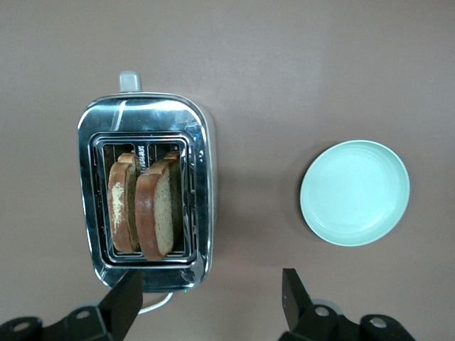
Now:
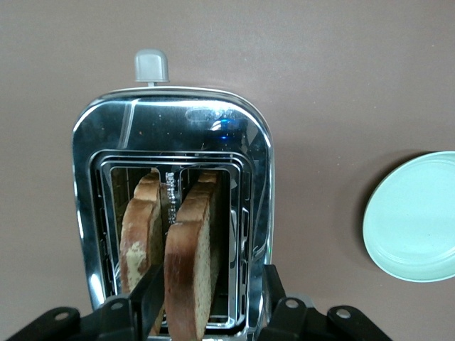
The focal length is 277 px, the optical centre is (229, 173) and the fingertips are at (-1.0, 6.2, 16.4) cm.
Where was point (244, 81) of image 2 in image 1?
[203, 93]
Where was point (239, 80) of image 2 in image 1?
[199, 93]
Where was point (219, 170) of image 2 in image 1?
[175, 147]
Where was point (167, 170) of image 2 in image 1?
[139, 144]
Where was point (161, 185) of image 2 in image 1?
[135, 155]
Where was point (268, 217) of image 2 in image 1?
[206, 175]
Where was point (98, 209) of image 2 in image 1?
[94, 173]
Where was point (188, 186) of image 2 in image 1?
[155, 158]
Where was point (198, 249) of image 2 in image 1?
[158, 190]
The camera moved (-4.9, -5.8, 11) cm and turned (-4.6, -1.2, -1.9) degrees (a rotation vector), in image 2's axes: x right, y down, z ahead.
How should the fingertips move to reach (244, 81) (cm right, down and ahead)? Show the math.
In image 1: (203, 93)
Lens distortion: small
Without the rotation = (203, 93) rotated by (4.6, 1.2, 1.9) degrees = (211, 68)
Parallax in x = 211 − 244 = -33 px
Pixels from centre = 211 − 229 = -18 px
Depth = (focal length × move right − pixels from centre × move ahead) ÷ parallax = (277 × (-4.9) − (-18) × 11) ÷ (-33) = (-1357.3 − (-198)) ÷ (-33) = -1159.3 ÷ (-33) = 35.1 cm
Right of the camera = (x − centre x) × depth ÷ focal length = (244 − 229) × 35.1 ÷ 277 = 1.9 cm
Down from the camera = (y − centre y) × depth ÷ focal length = (81 − 173) × 35.1 ÷ 277 = -11.7 cm
From the fingertips = (right, down, depth) − fingertips = (1.9, -11.7, 35.1) − (-1.0, 6.2, 16.4) = (2.9, -17.9, 18.7) cm
Would closing now pinch that exact spot? no
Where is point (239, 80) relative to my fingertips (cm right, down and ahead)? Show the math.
In image 1: (199, 93)
Lens distortion: small
Without the rotation = (199, 93) rotated by (4.6, 1.2, 1.9) degrees = (207, 68)
Parallax in x = 207 − 239 = -32 px
Pixels from centre = 207 − 229 = -22 px
Depth = (focal length × move right − pixels from centre × move ahead) ÷ parallax = (277 × (-4.9) − (-22) × 11) ÷ (-32) = (-1357.3 − (-242)) ÷ (-32) = -1115.3 ÷ (-32) = 34.9 cm
Right of the camera = (x − centre x) × depth ÷ focal length = (239 − 229) × 34.9 ÷ 277 = 1.3 cm
Down from the camera = (y − centre y) × depth ÷ focal length = (80 − 173) × 34.9 ÷ 277 = -11.7 cm
From the fingertips = (right, down, depth) − fingertips = (1.3, -11.7, 34.9) − (-1.0, 6.2, 16.4) = (2.3, -17.9, 18.5) cm
Would closing now pinch that exact spot? no
